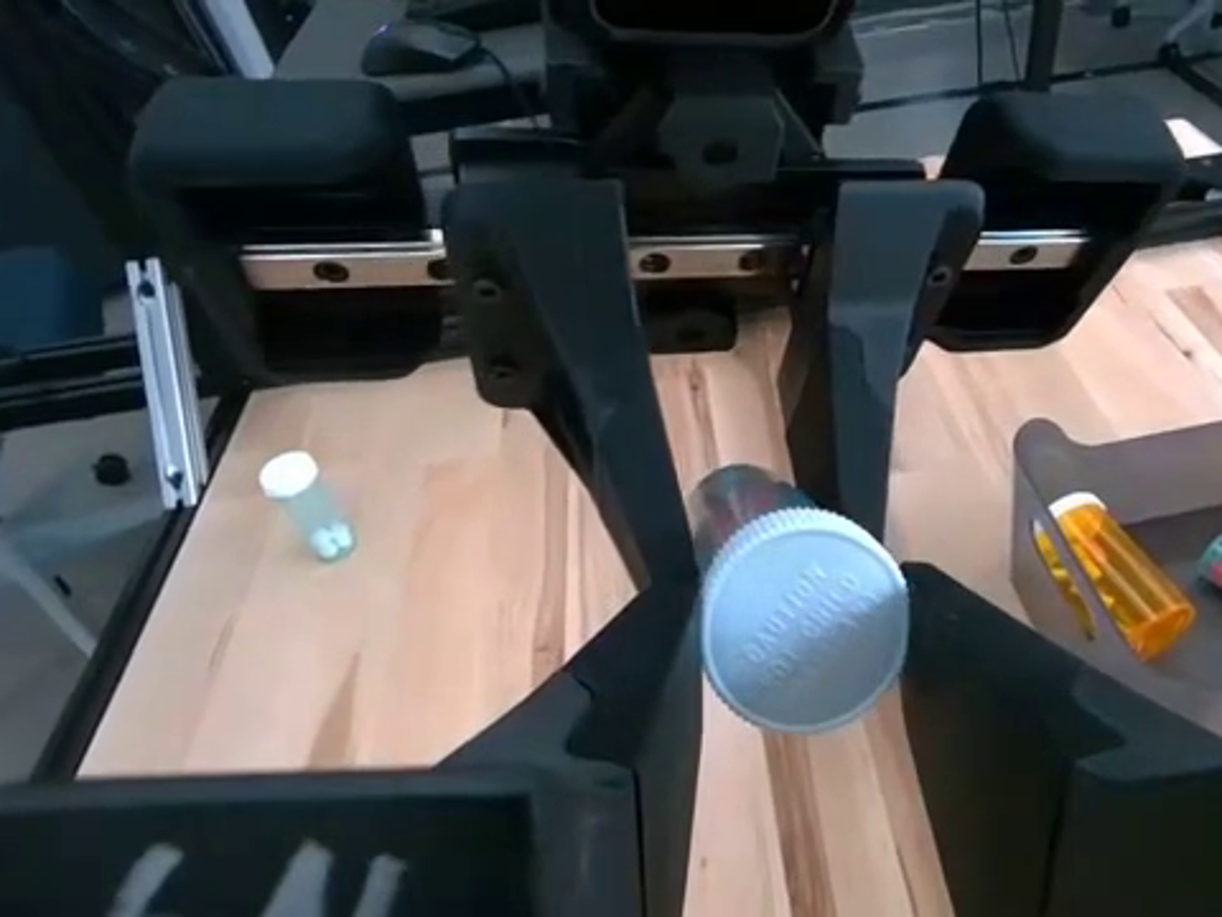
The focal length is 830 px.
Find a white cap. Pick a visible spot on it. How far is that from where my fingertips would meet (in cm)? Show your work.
Where the fingertips would meet: pixel (811, 597), depth ≈ 10.9 cm
White cap: pixel (805, 599), depth ≈ 9.7 cm
Forward = object depth - fingertip depth = 9.7 - 10.9 = -1.2 cm
Right of the fingertips ≈ -0.2 cm
Down from the fingertips ≈ -0.2 cm
Total distance = √(forward² + right² + down²) = √((-1.2)² + (-0.2)² + (-0.2)²) = 1.2 cm
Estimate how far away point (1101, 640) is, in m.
0.303
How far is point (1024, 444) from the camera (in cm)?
35.6
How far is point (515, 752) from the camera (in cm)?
6.0
